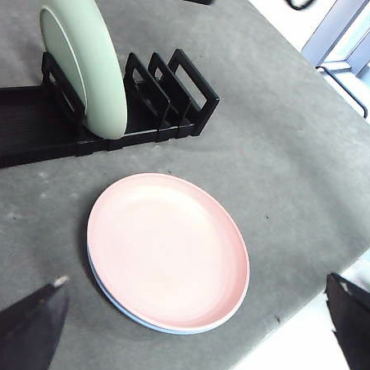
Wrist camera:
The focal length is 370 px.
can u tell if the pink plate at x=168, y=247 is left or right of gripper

left

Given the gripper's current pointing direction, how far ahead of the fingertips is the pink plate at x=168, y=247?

30.3 centimeters

